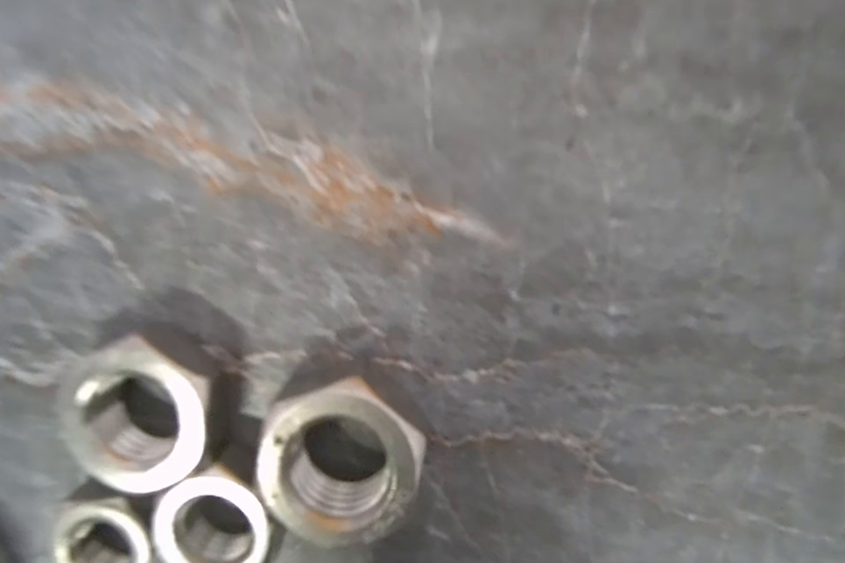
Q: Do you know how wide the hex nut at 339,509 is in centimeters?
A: 2.6
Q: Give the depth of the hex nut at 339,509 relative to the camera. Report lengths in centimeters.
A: 9.4
